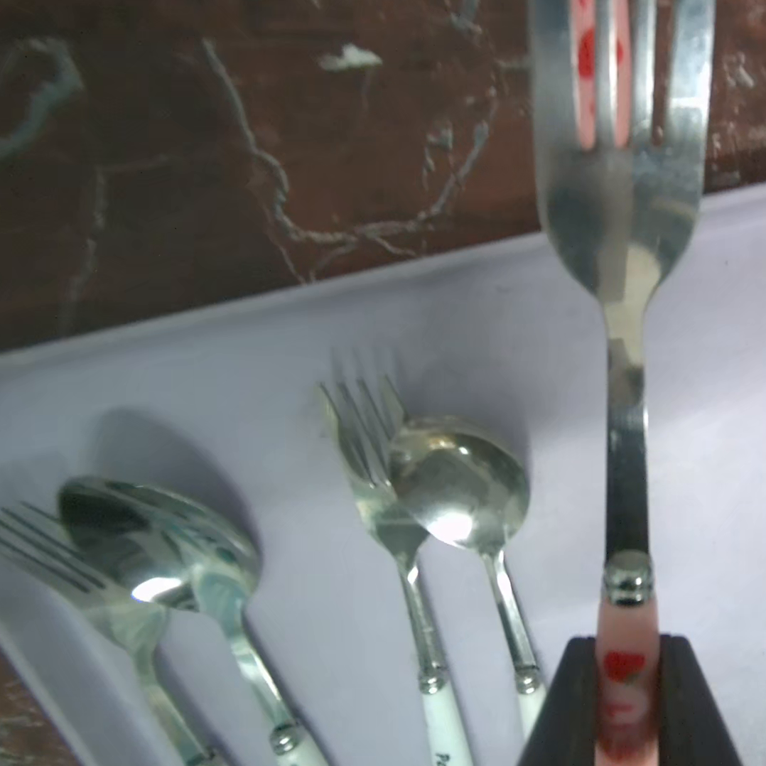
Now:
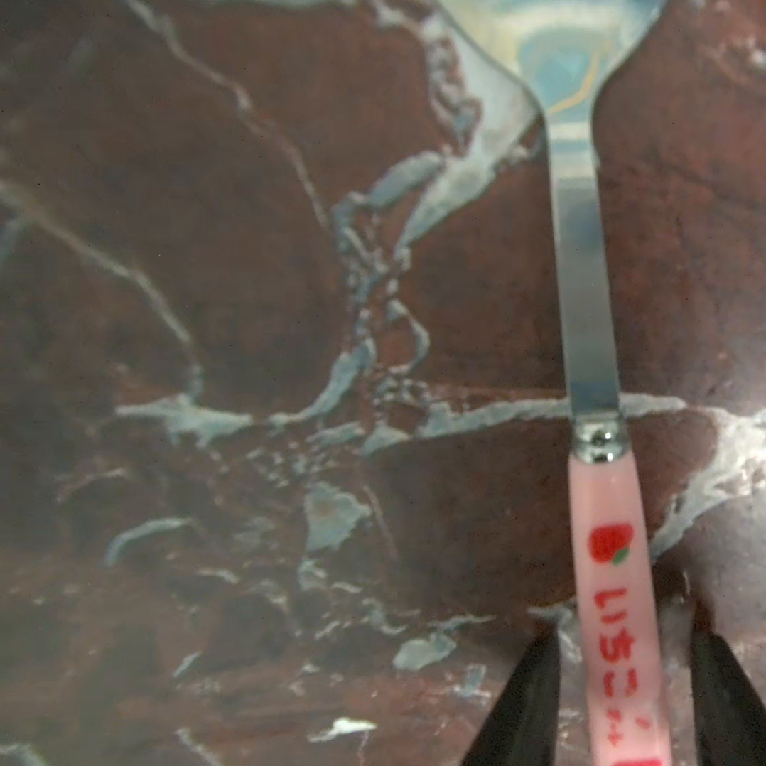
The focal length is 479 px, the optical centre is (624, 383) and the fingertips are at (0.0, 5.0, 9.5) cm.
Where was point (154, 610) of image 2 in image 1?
out of view
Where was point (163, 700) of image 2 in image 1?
out of view
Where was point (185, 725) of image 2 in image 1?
[212, 35]
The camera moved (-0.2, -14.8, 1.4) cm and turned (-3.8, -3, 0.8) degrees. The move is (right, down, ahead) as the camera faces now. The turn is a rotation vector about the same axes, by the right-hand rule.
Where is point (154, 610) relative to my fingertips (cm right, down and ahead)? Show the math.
Same point in image 1: out of view, so can't triangulate
Estimated depth ≈ 8.8 cm
Right of the camera ≈ -8.6 cm
Down from the camera ≈ 3.9 cm
From the fingertips = (right, down, depth) - fingertips = (-8.6, 3.9, 8.8) - (0.0, 5.0, 9.5) = (-8.6, -1.1, -0.7) cm
If I closed now, would that point be between the fingertips? no
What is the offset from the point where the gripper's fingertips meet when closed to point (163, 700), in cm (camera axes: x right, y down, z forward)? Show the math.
Same point in image 1: out of view, so can't triangulate
Estimated depth ≈ 9.5 cm
Right of the camera ≈ -9.2 cm
Down from the camera ≈ 5.9 cm
From the fingertips = (right, down, depth) - fingertips = (-9.2, 5.9, 9.5) - (0.0, 5.0, 9.5) = (-9.2, 0.9, 0.0) cm
If I closed now, would that point be between the fingertips? no
